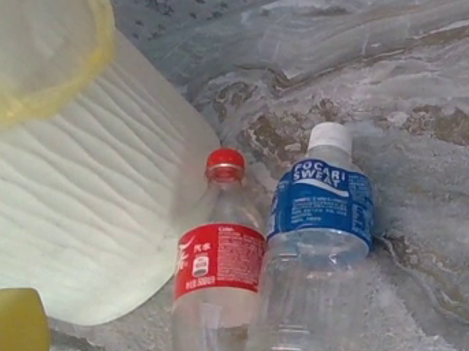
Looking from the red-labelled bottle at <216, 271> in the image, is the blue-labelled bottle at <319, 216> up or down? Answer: up
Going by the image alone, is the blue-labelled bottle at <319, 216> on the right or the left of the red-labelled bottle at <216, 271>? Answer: right
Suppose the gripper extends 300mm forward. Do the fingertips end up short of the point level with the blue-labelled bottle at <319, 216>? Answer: no
